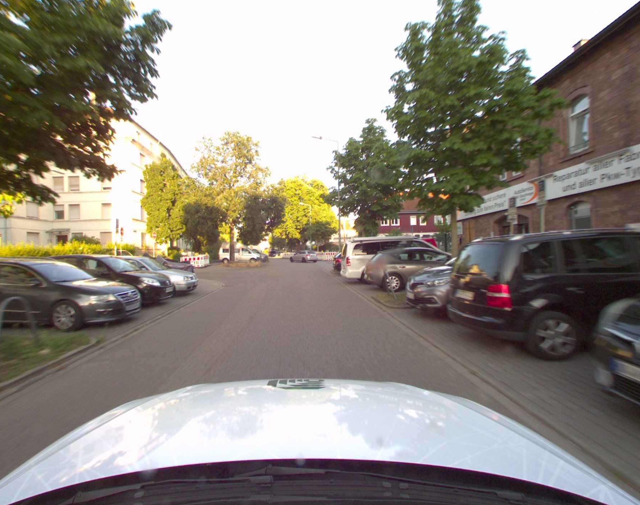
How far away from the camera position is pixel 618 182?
11.5 m

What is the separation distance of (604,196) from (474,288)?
34.1 ft

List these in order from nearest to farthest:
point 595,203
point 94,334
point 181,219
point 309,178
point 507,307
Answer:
point 507,307
point 94,334
point 595,203
point 181,219
point 309,178

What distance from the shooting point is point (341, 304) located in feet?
31.8

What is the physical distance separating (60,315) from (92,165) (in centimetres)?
320

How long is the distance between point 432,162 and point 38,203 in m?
11.1

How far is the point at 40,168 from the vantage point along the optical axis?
652cm

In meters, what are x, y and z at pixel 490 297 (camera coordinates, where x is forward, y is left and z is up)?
(4.93, -2.26, -0.59)

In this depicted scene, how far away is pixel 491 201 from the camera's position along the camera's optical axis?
63.2 feet

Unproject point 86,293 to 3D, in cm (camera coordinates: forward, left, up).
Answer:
(670, 474, -83)

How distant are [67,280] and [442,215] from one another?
9.63 m

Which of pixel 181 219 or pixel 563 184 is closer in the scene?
pixel 563 184

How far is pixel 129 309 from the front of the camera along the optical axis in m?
7.58

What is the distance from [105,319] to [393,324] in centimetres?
586

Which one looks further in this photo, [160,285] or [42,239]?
[42,239]

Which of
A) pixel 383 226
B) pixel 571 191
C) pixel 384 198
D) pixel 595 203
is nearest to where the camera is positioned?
pixel 595 203

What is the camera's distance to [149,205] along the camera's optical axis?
32846 millimetres

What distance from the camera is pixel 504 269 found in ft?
15.8

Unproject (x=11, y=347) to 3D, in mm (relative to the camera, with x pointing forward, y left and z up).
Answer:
(4976, 4725, -1437)

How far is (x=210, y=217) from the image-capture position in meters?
30.2

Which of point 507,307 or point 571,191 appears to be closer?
point 507,307

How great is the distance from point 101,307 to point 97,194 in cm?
3511

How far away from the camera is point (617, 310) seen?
3445 mm
